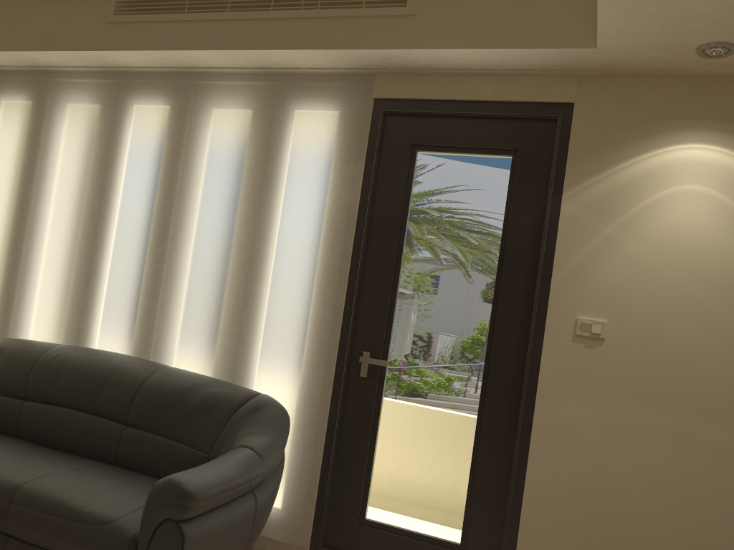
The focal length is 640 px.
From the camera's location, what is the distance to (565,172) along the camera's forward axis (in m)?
2.99

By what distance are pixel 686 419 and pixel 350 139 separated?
2076 millimetres

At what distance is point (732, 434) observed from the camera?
2.66 m

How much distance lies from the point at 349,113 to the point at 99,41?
5.02 ft

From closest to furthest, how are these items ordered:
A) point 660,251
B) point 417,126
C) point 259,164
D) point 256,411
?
point 660,251, point 256,411, point 417,126, point 259,164

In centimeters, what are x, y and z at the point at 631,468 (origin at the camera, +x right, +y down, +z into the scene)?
(116, 85, 278)

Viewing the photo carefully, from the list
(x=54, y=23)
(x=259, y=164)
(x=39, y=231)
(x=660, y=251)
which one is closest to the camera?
(x=660, y=251)

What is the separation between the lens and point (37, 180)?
4.07 meters

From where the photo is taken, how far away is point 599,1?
2.31 m

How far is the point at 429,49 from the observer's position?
296 centimetres

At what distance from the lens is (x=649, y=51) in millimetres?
2653

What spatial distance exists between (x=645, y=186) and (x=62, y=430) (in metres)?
3.09

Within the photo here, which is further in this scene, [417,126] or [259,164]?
[259,164]

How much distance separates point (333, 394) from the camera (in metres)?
3.28

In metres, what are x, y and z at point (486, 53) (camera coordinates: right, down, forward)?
(0.55, -1.01, 2.91)

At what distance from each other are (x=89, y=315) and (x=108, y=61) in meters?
1.52

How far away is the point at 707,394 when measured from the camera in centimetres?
271

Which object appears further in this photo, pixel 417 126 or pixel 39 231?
pixel 39 231

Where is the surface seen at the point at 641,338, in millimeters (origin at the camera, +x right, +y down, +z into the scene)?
(1213, 281, 2813)

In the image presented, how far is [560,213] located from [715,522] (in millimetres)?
1465

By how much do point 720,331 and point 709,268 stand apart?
0.28 metres

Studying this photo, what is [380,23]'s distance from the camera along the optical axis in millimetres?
3046

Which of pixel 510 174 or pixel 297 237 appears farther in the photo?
pixel 297 237
